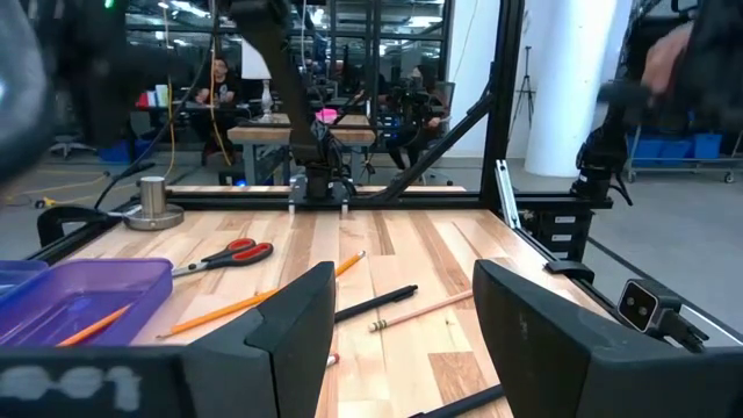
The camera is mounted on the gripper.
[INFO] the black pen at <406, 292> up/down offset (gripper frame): 19.9 centimeters down.
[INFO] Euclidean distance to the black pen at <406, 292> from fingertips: 37.3 centimeters.
